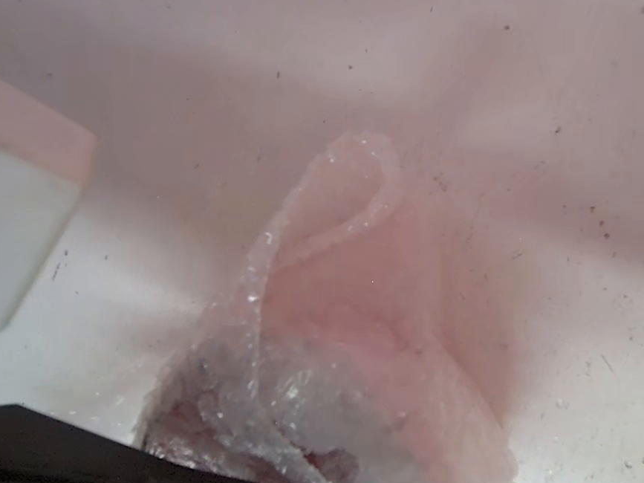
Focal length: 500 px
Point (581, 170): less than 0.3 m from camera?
Yes.
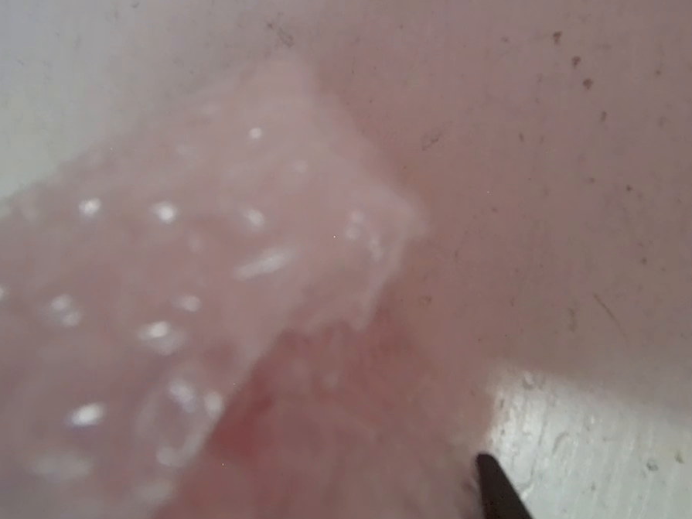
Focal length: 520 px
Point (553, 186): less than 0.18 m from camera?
Yes.
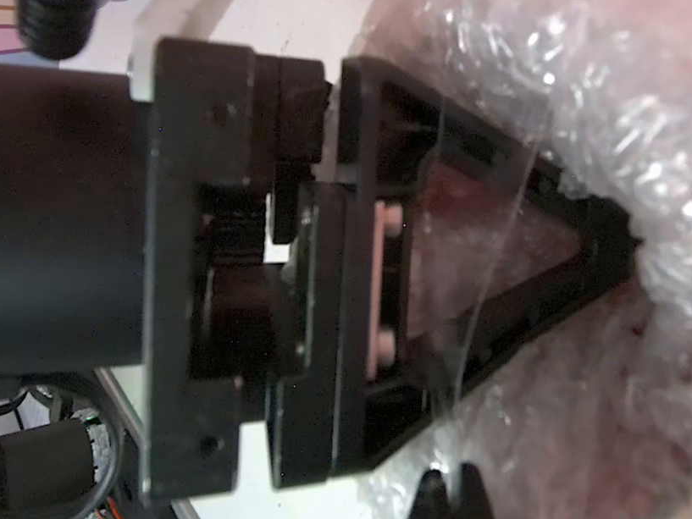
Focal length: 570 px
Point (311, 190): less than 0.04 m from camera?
No.
